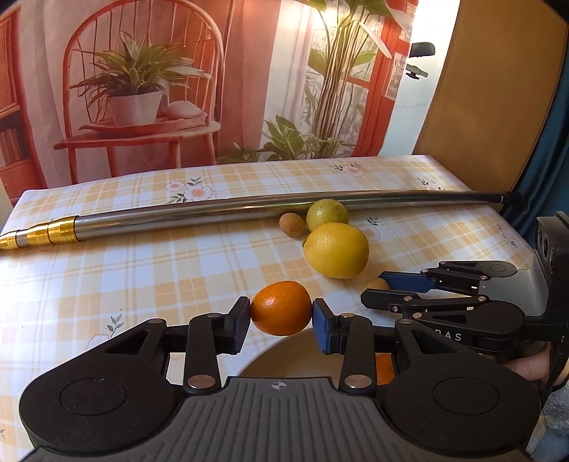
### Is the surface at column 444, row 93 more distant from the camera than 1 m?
Nope

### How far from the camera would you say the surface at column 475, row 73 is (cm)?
41.4 cm, roughly.

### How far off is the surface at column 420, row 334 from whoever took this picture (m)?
About 0.084 m.

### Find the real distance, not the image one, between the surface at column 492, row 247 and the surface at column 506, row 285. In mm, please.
It's about 247 mm.

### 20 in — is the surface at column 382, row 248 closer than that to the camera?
Yep

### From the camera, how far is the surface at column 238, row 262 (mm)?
Around 265 mm.

